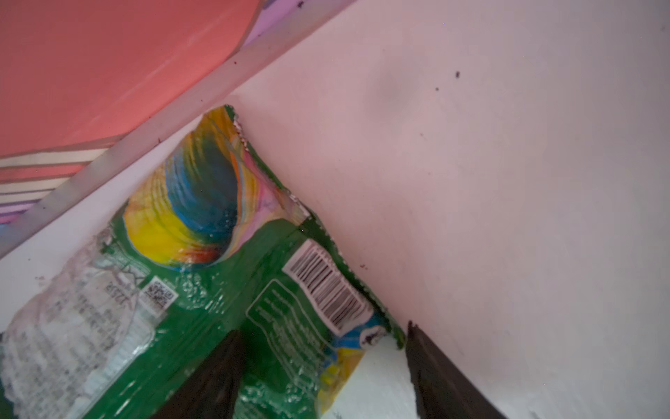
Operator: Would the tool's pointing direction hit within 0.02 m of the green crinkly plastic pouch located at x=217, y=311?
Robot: no
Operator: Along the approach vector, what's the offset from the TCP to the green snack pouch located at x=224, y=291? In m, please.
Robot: approximately 0.005 m
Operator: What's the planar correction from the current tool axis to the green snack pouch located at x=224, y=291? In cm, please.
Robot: left 3.9 cm / up 2.1 cm
